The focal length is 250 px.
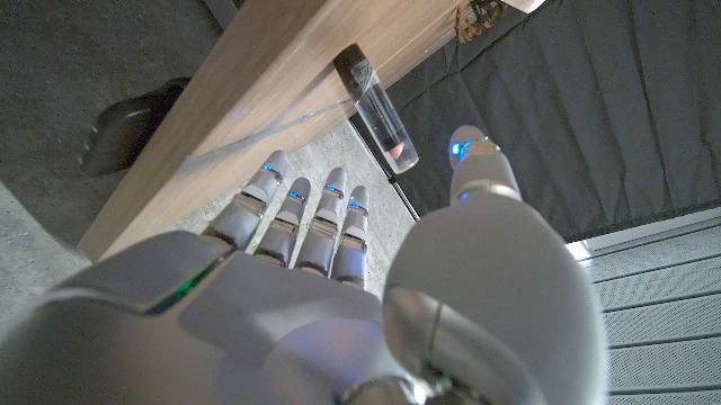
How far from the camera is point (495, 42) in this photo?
2.356 feet

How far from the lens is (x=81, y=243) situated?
0.775 ft

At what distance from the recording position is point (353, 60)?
0.146 meters

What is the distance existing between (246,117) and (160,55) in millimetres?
396

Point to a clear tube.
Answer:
[379, 113]

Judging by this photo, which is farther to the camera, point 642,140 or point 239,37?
point 642,140

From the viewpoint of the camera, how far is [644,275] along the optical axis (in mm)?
1389

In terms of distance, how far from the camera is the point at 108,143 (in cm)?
13.9

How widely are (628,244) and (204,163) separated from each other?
230.6 centimetres

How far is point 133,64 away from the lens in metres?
0.359

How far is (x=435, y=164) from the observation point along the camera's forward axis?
96.8 centimetres

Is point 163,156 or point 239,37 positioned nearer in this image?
point 239,37

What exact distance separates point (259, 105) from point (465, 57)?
2.681ft

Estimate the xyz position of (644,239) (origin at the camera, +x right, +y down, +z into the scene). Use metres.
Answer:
(1.780, 0.174, 1.537)

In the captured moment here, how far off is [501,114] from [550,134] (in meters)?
0.167

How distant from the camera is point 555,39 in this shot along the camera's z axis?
26.95 inches

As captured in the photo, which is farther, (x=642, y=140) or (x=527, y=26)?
(x=642, y=140)

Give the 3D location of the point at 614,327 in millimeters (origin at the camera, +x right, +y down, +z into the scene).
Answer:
(1334, 569, 1286)
